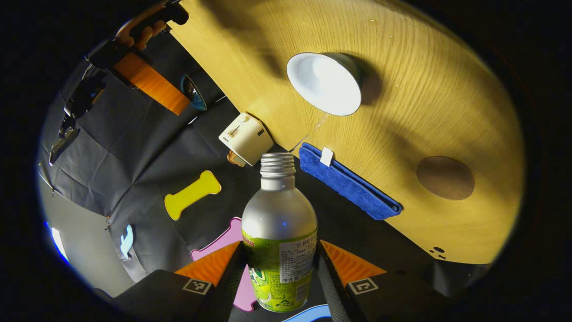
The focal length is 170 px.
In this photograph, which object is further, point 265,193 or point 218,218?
point 218,218

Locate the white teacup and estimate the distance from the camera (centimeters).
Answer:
[323, 83], 14.4 centimeters

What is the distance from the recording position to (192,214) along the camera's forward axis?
2.009ft

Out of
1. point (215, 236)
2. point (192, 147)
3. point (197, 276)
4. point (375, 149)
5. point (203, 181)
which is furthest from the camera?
point (192, 147)

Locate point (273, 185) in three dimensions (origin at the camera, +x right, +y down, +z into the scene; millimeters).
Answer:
(-9, 20, 116)

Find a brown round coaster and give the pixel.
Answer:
(444, 176)

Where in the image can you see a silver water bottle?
(279, 225)

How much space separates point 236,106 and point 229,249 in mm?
680

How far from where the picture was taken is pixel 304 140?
47.4 centimetres

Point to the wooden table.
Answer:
[423,103]

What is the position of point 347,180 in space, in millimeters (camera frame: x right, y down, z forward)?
(163, 58, 413)

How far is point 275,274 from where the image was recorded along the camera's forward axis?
9.8cm

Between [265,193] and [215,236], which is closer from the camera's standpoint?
[265,193]

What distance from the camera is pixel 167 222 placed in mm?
606

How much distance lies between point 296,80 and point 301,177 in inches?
19.25

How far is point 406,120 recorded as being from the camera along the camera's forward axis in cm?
14.7

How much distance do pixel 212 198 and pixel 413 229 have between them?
0.762 m

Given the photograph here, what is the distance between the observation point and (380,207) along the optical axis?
0.357m

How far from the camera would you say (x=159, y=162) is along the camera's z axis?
834 millimetres

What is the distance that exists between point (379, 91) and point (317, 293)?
0.581 metres

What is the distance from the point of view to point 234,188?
662mm
